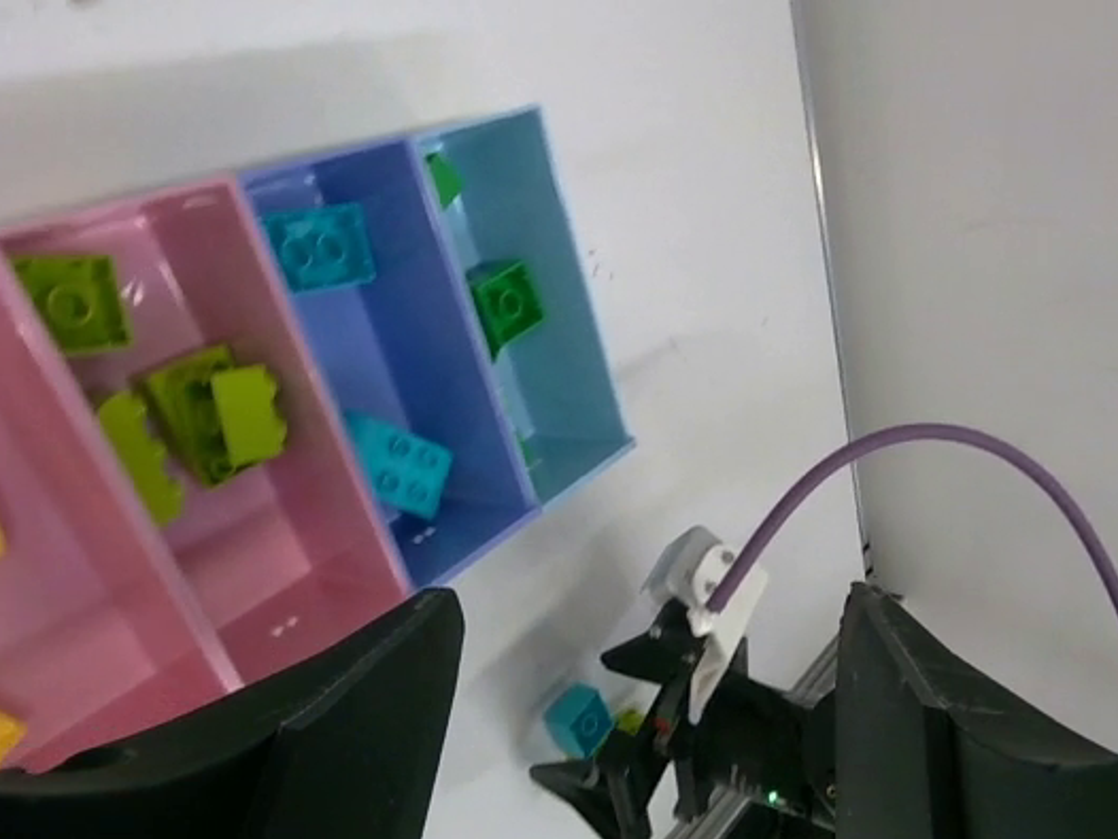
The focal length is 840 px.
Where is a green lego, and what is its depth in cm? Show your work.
Location: (122, 415)
Opposite edges: (113, 395), (175, 518)
Size in the image = √((175 − 113)² + (518 − 395)²) = 138 px
Actual size ≈ 4.7 cm
Distance from the camera = focal length × actual size ÷ size in the image = 840 × 4.7 ÷ 138 = 28.6 cm
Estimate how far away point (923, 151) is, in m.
0.701
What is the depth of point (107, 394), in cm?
30.3
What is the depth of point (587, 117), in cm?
48.6
